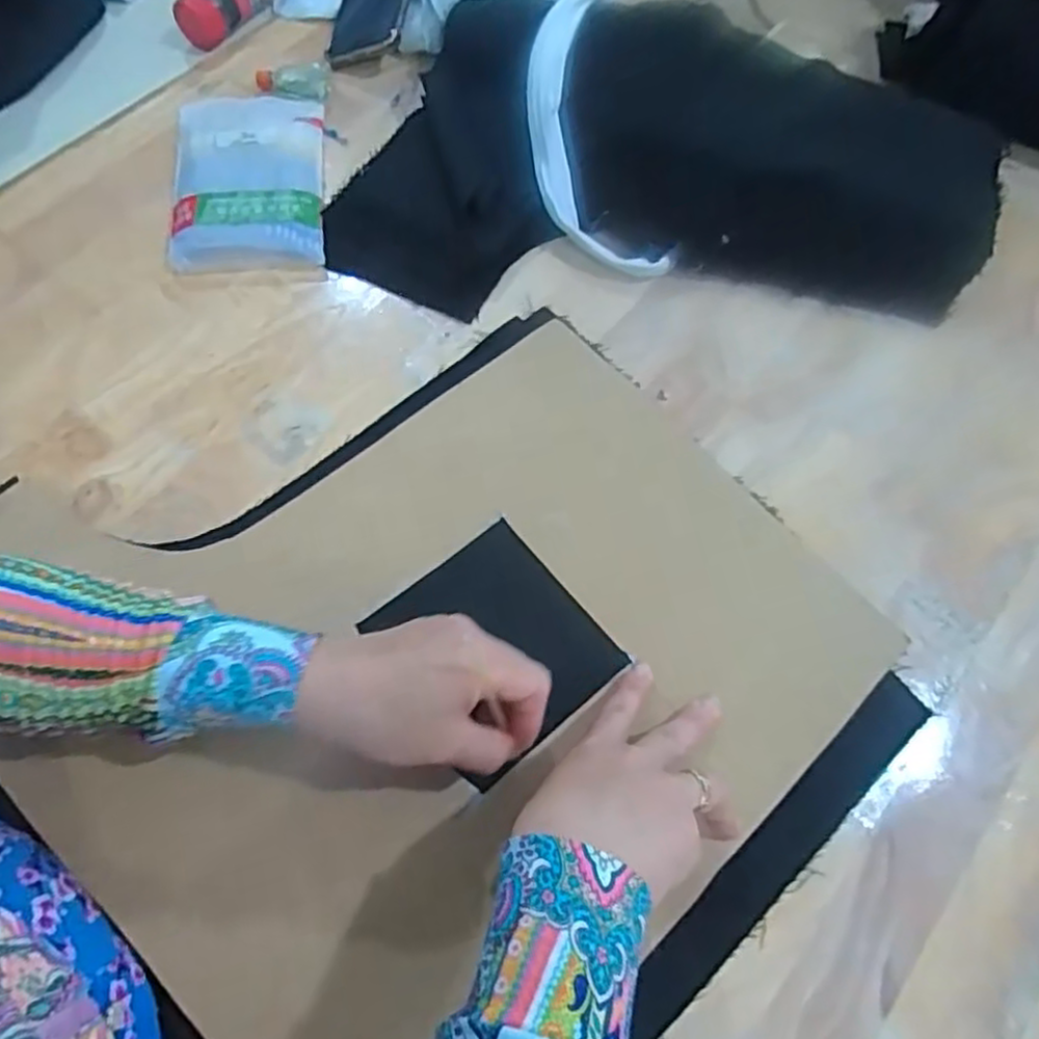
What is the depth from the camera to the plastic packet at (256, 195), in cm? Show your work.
Edge pixels: (246, 97), (246, 267)
Actual span parallel to the image plane ≈ 13.3 cm
Span in the image = 267 - 97 = 170 px
Focal length ≈ 720 px
Distance from the camera = focal length × actual span / span in the image = 720 × 13.3 / 170 = 56.3 cm
